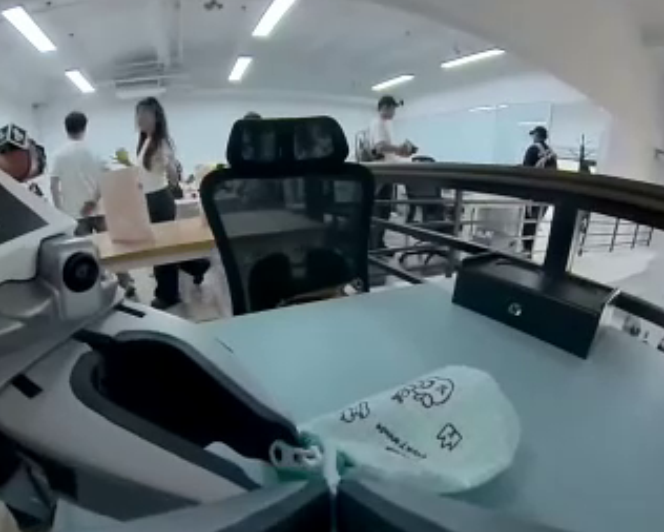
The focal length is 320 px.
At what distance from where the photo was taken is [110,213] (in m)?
1.198

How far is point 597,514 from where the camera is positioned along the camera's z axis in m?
0.159

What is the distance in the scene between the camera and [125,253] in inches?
42.42

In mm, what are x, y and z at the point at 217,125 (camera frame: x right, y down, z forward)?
(-1863, -2362, 5003)

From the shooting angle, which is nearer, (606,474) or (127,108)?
(606,474)

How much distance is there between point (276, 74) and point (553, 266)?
5.719 meters

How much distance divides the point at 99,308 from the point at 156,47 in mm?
5739

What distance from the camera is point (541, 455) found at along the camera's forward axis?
226mm

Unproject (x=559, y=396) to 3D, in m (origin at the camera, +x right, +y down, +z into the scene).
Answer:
(0.268, 0.143, 0.302)

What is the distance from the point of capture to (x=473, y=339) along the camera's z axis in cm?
43.1

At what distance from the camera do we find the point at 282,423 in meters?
0.127

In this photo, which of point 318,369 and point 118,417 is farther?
point 318,369

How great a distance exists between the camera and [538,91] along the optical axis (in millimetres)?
4186

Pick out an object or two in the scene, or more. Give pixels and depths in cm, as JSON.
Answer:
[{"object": "pouch", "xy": [423, 417], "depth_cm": 22.7}]

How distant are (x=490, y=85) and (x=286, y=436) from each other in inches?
242.04

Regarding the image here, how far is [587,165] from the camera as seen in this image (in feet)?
12.742

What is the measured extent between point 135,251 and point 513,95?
563.8cm

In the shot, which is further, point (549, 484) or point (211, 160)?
point (211, 160)
